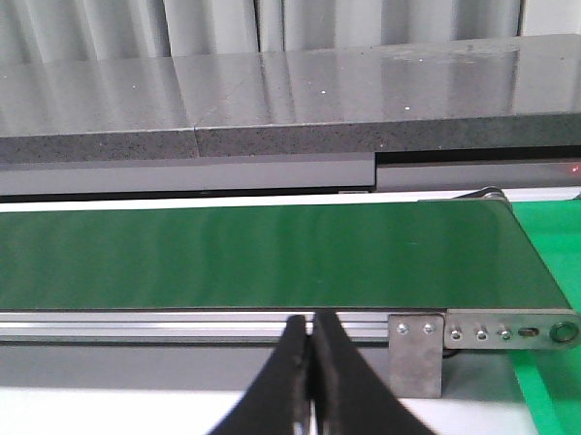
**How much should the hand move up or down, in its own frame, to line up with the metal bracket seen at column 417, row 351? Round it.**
Down: 11 cm.

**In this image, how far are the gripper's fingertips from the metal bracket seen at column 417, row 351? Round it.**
21 cm.

